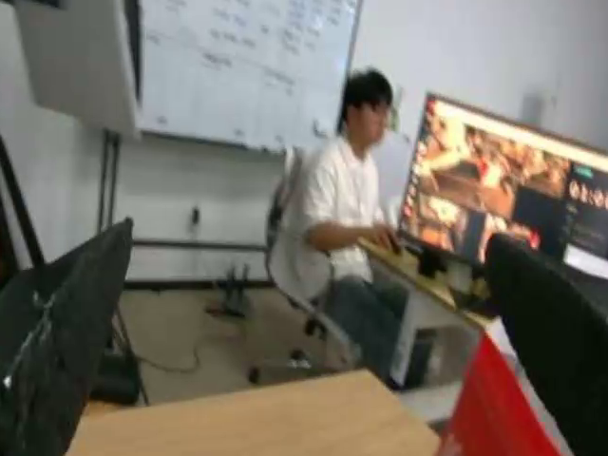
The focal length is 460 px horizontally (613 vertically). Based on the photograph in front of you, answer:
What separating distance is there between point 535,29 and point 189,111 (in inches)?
132.74

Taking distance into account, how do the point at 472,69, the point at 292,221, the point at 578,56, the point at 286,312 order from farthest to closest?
1. the point at 578,56
2. the point at 472,69
3. the point at 286,312
4. the point at 292,221

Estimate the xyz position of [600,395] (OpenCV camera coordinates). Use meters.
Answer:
(0.057, 0.024, 0.092)

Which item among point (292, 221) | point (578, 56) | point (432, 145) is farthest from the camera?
point (578, 56)

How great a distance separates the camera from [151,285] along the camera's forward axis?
2997 millimetres

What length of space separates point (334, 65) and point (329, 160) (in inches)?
47.49

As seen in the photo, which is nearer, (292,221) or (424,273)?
(424,273)

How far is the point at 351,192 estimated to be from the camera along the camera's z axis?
7.416 feet

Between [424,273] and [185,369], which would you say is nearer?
[424,273]

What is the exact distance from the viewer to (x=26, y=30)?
1.534 meters

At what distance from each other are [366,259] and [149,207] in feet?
5.025

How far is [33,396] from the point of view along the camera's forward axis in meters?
0.079

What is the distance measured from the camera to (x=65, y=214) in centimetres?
260.2

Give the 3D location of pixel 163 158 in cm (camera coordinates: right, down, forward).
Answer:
(-89.2, -33.2, 287.3)

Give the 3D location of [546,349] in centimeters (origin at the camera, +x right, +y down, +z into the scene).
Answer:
(5.4, 2.1, 10.6)

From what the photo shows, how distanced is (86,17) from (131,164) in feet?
4.639

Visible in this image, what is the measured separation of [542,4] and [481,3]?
86.0 centimetres

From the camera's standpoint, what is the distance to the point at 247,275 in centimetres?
337.6

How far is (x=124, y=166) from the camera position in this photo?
2.735m

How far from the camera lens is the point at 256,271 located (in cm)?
346.2

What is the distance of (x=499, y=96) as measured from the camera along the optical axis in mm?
4332

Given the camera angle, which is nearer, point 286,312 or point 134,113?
point 134,113
